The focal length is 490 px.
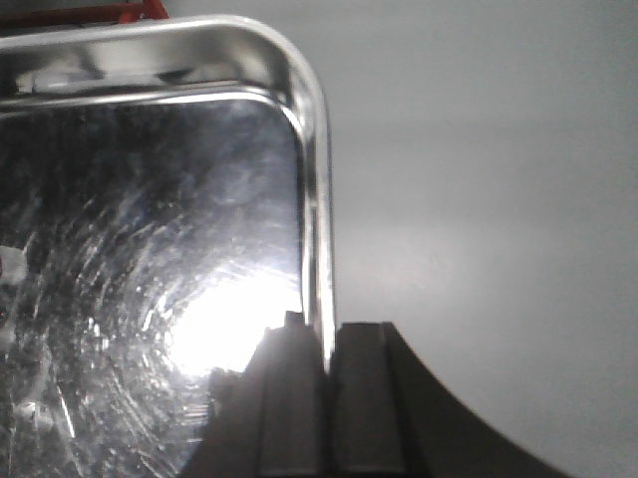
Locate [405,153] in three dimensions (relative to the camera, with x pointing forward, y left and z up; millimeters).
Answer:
(1167, -206, 165)

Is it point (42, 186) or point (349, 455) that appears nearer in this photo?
point (349, 455)

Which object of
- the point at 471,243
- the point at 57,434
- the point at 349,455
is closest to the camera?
the point at 349,455

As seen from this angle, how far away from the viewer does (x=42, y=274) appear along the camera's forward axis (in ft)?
0.509

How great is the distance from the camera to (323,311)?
14.8cm

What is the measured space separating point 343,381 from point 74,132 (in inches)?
4.85

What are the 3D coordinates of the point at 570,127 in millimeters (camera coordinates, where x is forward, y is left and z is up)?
(1194, -607, 231)

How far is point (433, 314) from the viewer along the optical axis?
1.127 m

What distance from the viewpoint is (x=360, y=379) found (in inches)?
3.69

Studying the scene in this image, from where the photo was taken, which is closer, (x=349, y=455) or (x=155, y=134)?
(x=349, y=455)

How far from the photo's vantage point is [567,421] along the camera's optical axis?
43.17 inches

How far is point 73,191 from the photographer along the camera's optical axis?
0.520 ft

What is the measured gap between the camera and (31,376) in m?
0.151

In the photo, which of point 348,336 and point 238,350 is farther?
point 238,350

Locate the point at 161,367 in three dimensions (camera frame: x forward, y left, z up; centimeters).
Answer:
(15.1, 4.8, -4.4)

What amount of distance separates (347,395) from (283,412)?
0.012 meters

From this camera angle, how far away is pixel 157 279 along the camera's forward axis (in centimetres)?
15.4

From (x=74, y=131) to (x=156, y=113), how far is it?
0.089 feet

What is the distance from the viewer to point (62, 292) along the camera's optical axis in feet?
0.506

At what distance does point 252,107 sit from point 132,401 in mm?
98

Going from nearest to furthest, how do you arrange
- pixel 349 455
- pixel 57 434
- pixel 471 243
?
pixel 349 455 < pixel 57 434 < pixel 471 243

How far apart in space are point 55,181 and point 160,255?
4.2 centimetres

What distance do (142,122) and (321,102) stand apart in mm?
59
